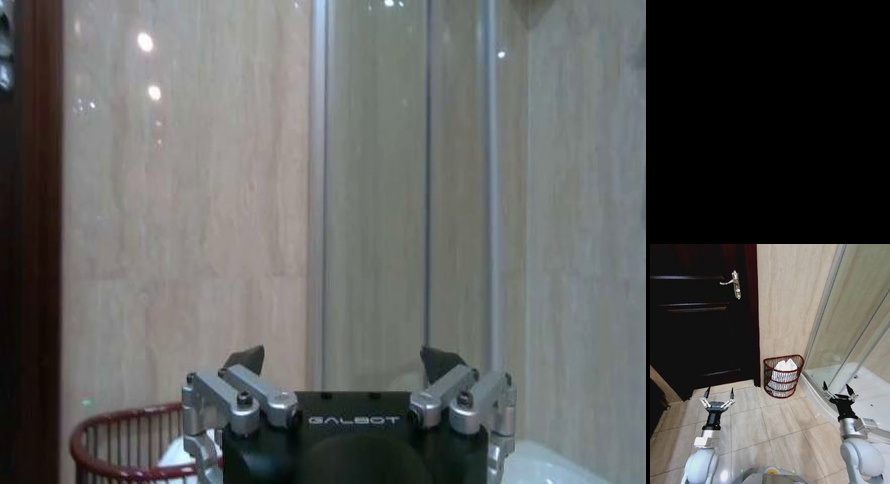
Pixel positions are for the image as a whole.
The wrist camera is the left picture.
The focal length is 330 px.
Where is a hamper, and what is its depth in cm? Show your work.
Pixel: (126, 444)
Opposite edges: (72, 457), (171, 441)
Size in pixels = √((171 - 72)² + (457 - 441)²) = 100 px
Physical size ≈ 18.1 cm
Depth = focal length · physical size / size in pixels = 330 · 18.1 / 100 = 59.7 cm
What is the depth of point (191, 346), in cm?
66.9
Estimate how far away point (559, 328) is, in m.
1.016
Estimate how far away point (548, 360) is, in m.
1.041
